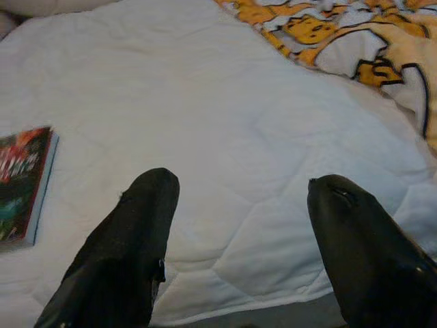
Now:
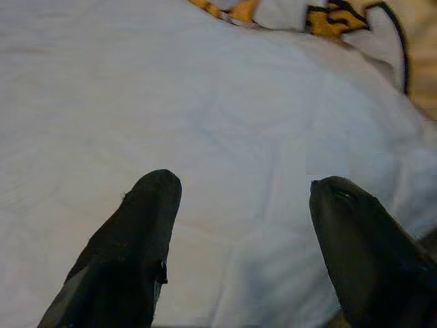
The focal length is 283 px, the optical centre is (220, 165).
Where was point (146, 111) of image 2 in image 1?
[214, 107]
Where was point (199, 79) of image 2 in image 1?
[261, 94]
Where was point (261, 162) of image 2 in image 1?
[292, 157]
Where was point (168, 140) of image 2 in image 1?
[226, 128]
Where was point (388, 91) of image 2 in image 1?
[409, 133]
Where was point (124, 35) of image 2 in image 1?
[212, 55]
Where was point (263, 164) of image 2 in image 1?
[293, 159]
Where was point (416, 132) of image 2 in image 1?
[426, 168]
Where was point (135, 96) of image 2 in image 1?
[209, 96]
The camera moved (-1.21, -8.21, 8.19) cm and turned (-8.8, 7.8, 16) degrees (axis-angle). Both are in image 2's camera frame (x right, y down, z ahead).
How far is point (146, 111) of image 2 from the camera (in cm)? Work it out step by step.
Same point in image 1: (214, 107)
Lens distortion: small
Corrected for the turn = (214, 107) rotated by (8.8, -7.8, -16) degrees = (151, 69)
Shift in y = 69 − 111 = -42 px
Pixels from centre = 69 − 165 = -96 px
Depth = (focal length × move down − pixels from centre × move ahead) ÷ shift = (283 × (-8.21) − (-96) × 8.19) ÷ (-42) = (-2323.43 − (-786.24)) ÷ (-42) = -1537.19 ÷ (-42) = 36.6 cm
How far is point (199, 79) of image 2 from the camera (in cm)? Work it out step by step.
Same point in image 1: (261, 94)
Lens distortion: small
Corrected for the turn = (261, 94) rotated by (8.8, -7.8, -16) degrees = (195, 43)
Shift in y = 43 − 79 = -36 px
Pixels from centre = 43 − 165 = -122 px
Depth = (focal length × move down − pixels from centre × move ahead) ÷ shift = (283 × (-8.21) − (-122) × 8.19) ÷ (-36) = (-2323.43 − (-999.18)) ÷ (-36) = -1324.25 ÷ (-36) = 36.8 cm
